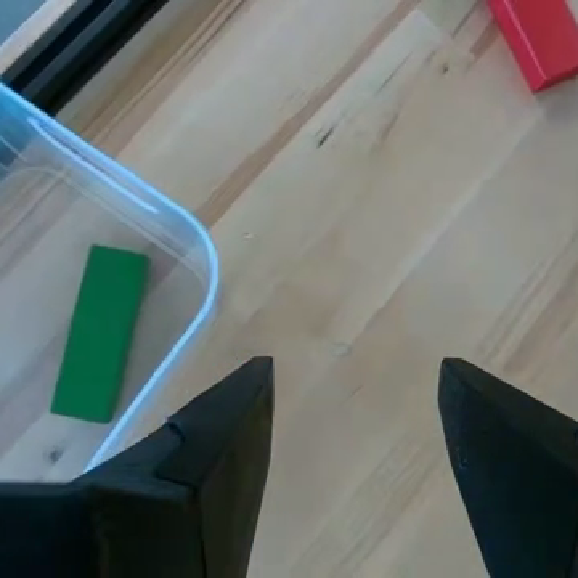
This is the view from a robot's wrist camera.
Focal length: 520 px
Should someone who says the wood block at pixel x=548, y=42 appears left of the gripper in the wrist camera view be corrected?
Yes.
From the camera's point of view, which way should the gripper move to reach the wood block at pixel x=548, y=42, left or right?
Right.
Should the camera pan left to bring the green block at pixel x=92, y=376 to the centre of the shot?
Yes.
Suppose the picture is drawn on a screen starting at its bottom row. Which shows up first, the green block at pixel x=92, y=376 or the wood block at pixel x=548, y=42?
The green block.
